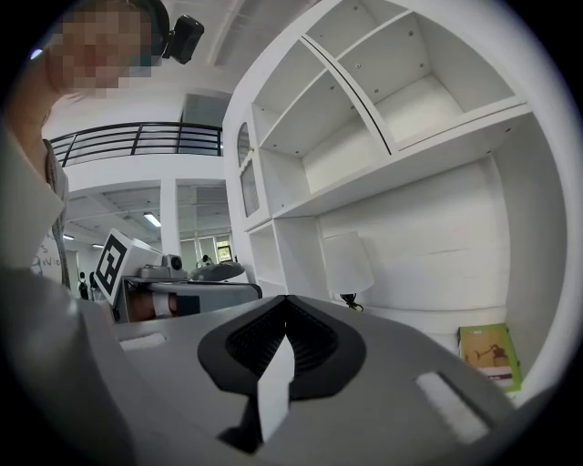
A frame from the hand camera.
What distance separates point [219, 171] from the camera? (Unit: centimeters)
The depth is 208.2 cm.
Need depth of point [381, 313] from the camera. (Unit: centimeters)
The depth is 42.6 cm.
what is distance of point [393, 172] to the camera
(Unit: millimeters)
Estimated at 238 mm.
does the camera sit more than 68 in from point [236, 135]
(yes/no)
No
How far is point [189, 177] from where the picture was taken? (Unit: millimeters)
Roughly 1796 mm.
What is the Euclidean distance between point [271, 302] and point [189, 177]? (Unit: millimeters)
It's about 2471 mm.
